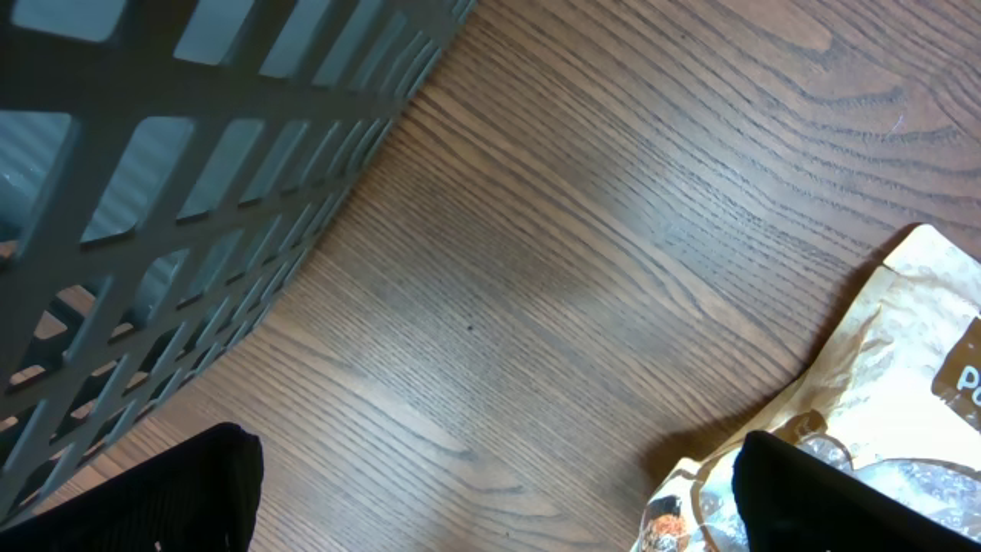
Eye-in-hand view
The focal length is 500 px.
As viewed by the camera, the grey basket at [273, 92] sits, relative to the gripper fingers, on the left.
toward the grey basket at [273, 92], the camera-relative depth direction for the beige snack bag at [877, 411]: closer
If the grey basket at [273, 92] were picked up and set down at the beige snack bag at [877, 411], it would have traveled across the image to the right.
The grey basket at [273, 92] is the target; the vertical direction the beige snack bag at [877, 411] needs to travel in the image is up.
